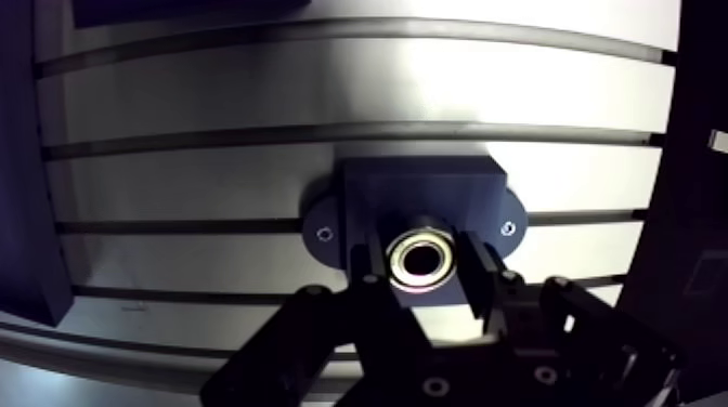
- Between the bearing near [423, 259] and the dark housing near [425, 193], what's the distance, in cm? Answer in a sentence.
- The real-world distance between the bearing near [423, 259] and the dark housing near [425, 193] is approximately 2.9 centimetres.
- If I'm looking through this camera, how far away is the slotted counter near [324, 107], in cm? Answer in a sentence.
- From where the picture was taken, the slotted counter near [324, 107] is about 19.1 centimetres away.
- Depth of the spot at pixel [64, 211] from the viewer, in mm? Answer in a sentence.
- Measured from the camera, the spot at pixel [64, 211] is 215 millimetres away.
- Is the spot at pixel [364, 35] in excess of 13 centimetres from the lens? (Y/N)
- Y
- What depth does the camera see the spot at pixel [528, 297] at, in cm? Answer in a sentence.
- In camera coordinates, the spot at pixel [528, 297] has a depth of 12.2 centimetres.
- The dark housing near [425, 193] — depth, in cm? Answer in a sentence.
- The z-distance from the camera to the dark housing near [425, 193] is 18.1 centimetres.
